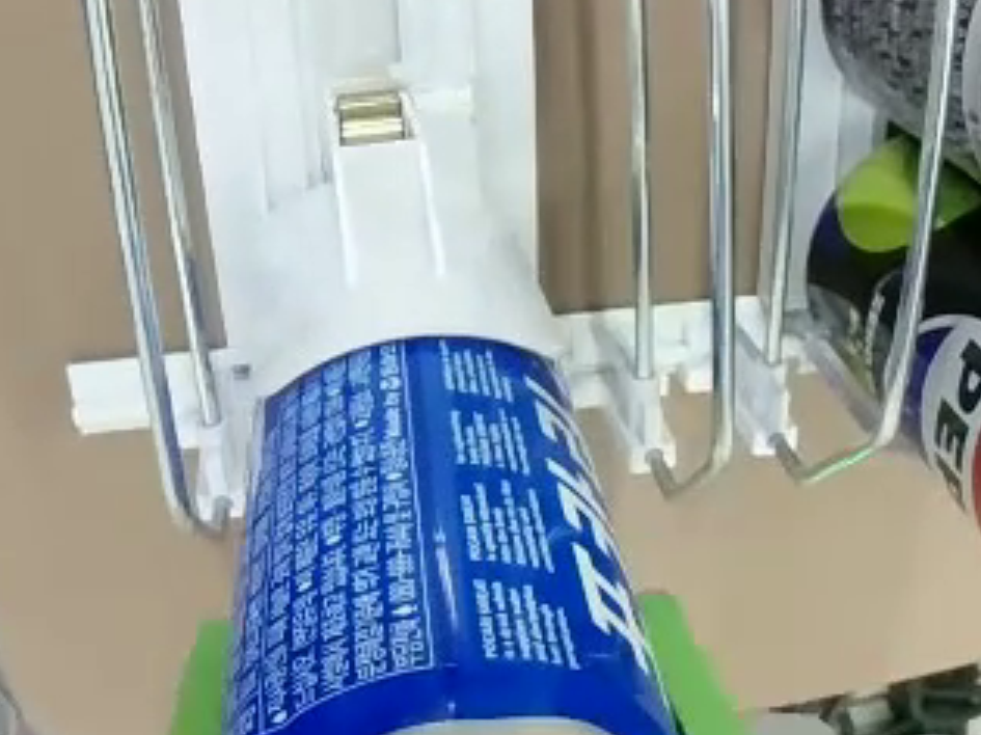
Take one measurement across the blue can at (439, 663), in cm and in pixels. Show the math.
True size ≈ 4.6 cm
Endpoints: (229, 690), (647, 638)
Apparent size = sqrt((647 - 229)^2 + (690 - 638)^2) = 421 px
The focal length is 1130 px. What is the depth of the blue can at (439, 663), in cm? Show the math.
Distance from the camera = focal length * true size / apparent size = 1130 * 4.6 / 421 = 12.3 cm
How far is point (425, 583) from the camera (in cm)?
11.4
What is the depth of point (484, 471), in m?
0.130
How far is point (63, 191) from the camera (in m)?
0.223
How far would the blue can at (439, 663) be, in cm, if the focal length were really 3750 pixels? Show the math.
Distance from the camera = focal length * true size / apparent size = 3750 * 4.6 / 421 = 41.0 cm
